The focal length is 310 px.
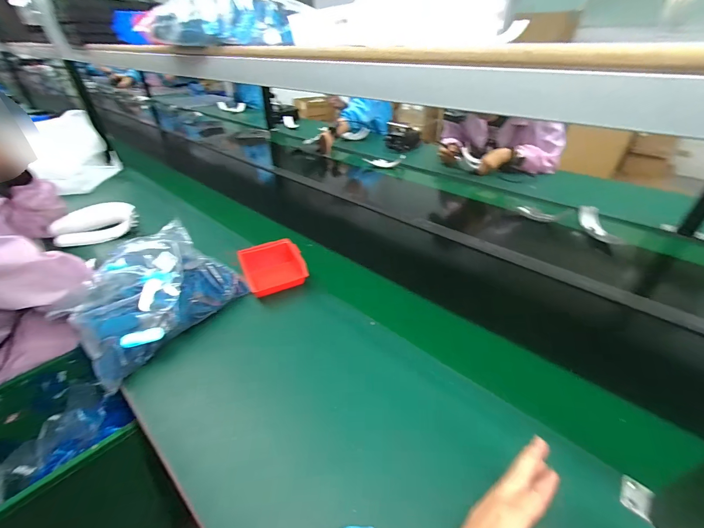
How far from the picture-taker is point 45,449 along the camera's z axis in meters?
0.743

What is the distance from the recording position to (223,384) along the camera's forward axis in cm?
51.6

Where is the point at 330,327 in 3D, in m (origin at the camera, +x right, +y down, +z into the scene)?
(-0.045, 0.132, 0.645)

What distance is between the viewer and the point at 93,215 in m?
0.887

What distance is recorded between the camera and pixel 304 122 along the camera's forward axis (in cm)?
219.1

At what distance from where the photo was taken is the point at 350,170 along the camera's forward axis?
189.3 centimetres

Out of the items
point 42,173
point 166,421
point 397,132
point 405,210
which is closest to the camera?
point 166,421

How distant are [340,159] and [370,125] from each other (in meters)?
0.361

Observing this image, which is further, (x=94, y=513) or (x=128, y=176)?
(x=128, y=176)

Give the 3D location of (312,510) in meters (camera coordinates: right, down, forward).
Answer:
(-0.065, 0.407, 0.509)

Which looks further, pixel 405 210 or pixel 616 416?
pixel 405 210

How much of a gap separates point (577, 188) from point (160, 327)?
1.633 meters

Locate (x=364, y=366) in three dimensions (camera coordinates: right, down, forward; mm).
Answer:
(26, 205, 618)

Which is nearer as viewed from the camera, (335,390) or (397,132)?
(335,390)

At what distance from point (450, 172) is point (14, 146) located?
1400mm

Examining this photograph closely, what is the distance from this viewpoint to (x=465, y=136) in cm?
160.5

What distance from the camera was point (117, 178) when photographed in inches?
46.41

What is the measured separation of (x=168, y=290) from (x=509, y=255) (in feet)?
2.737

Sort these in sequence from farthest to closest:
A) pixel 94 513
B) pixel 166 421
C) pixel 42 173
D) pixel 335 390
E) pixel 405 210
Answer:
pixel 405 210
pixel 42 173
pixel 94 513
pixel 335 390
pixel 166 421

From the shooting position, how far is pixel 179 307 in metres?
0.568

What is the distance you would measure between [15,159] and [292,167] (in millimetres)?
1373

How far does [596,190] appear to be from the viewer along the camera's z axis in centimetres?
133.9

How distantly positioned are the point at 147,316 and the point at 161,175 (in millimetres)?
918
